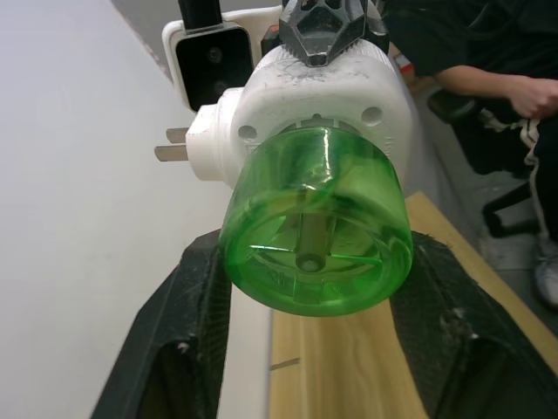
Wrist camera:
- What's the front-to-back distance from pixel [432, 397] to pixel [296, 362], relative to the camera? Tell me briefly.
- Close to 36 cm.
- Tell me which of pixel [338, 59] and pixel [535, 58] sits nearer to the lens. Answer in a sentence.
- It's pixel [338, 59].
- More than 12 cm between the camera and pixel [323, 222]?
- Nope.
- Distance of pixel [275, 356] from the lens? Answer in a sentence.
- It's about 46 cm away.
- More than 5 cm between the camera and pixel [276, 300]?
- Yep.
